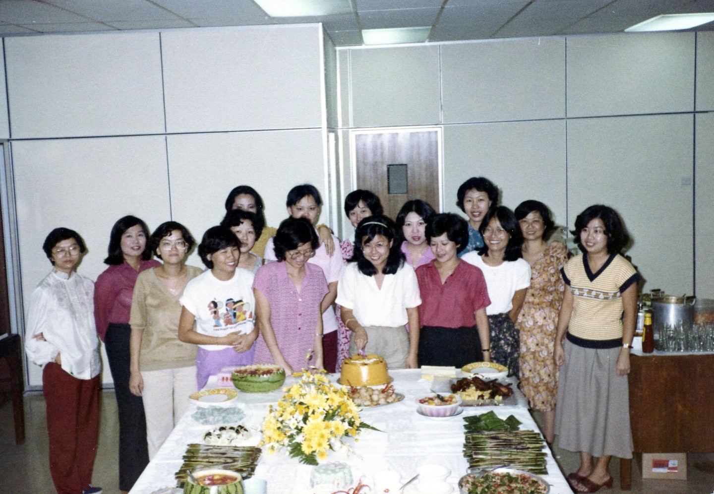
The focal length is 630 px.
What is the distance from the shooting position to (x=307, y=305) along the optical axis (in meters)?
3.31

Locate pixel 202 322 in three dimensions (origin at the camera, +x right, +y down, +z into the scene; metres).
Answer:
(-0.77, 0.37, 3.15)

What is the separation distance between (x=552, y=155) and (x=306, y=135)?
8.53 ft

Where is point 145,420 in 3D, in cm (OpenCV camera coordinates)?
(-119, 97, 354)

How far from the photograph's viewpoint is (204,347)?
3.21m

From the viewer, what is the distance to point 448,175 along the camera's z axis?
6637mm

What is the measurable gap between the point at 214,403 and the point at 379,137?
14.9ft

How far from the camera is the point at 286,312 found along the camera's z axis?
328 centimetres

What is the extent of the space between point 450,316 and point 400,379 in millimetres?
586

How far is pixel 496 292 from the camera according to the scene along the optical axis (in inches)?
143

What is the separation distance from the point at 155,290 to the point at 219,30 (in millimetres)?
3157

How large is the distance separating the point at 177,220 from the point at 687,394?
4343mm

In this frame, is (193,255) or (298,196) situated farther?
(193,255)

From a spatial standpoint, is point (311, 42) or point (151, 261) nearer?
point (151, 261)

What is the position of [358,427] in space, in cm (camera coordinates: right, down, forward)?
(0, 62, 217)

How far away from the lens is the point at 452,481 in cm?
196

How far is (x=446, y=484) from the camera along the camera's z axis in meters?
1.88

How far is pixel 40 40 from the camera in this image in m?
5.58

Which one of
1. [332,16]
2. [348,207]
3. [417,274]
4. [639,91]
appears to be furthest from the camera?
[639,91]

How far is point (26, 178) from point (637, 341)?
5.21m

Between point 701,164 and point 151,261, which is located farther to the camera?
point 701,164

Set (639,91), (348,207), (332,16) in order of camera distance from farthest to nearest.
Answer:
(639,91) → (332,16) → (348,207)

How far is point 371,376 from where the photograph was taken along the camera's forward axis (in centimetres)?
278
